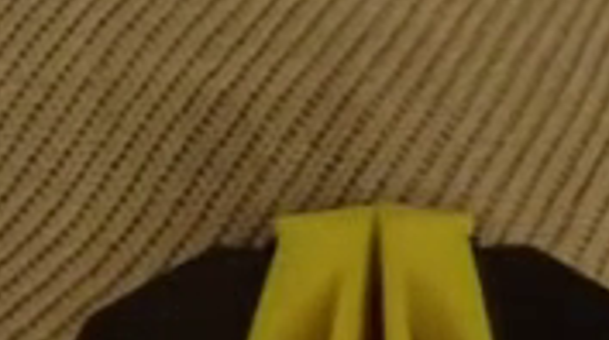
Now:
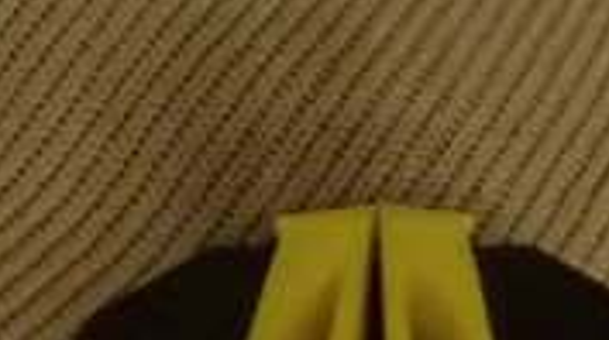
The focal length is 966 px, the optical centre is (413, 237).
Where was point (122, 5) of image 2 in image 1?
[121, 43]
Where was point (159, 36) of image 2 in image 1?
[158, 71]
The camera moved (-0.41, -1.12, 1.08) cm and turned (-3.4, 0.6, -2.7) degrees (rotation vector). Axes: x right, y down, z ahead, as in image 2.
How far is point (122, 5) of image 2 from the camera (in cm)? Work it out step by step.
Match in image 1: (121, 43)
Lens distortion: too large to triangulate
Estimated depth ~ 22.3 cm
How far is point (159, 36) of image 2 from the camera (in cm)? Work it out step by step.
Match in image 1: (158, 71)
Lens distortion: too large to triangulate
Estimated depth ~ 22.3 cm
